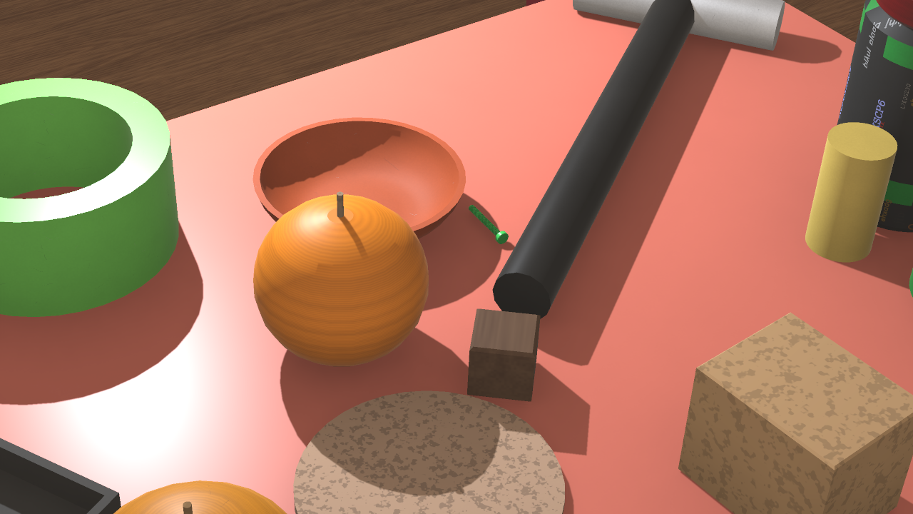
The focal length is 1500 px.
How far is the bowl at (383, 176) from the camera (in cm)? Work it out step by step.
Physical span ≈ 9.2 cm
Edge pixels: (257, 161), (464, 186)
Apparent span = √((464 − 257)² + (186 − 161)²) = 209 px
Depth = focal length × physical span / apparent span = 1500 × 9.2 / 209 = 66.0 cm
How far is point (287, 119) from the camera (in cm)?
73.1
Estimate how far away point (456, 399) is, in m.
0.575
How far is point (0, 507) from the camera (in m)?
0.525
